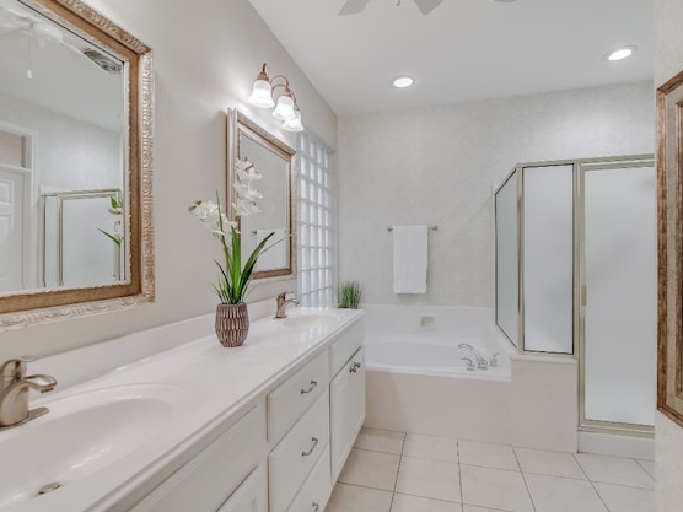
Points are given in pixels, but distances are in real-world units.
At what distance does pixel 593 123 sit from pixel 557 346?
6.27 ft

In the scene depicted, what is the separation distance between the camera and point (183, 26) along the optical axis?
131 cm

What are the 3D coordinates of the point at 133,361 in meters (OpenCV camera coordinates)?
(-0.64, 0.32, 1.05)

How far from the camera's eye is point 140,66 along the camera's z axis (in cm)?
113

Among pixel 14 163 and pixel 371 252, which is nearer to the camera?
pixel 14 163

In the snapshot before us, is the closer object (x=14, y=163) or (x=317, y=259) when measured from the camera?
(x=14, y=163)

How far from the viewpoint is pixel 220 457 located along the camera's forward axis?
2.39 feet

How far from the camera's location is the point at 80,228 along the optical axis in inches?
37.3

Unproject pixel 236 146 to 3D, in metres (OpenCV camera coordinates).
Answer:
(-0.49, -0.52, 1.60)

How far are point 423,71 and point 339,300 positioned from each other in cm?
202

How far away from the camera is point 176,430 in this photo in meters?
0.64

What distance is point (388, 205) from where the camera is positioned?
3188mm

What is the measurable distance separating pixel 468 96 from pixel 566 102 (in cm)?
79

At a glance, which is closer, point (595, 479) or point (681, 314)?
point (681, 314)

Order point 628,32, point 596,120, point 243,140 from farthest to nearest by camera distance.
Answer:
point 596,120, point 628,32, point 243,140

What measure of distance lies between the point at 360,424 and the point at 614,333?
160cm

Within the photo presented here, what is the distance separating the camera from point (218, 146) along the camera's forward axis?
152 cm

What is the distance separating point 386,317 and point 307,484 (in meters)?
2.06

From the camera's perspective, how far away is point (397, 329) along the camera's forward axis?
3.14 metres

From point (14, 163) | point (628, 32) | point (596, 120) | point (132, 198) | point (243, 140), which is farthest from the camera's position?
point (596, 120)

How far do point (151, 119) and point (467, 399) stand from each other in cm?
220

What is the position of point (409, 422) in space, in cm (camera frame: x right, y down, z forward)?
(45, 109, 220)

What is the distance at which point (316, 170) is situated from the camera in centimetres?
294
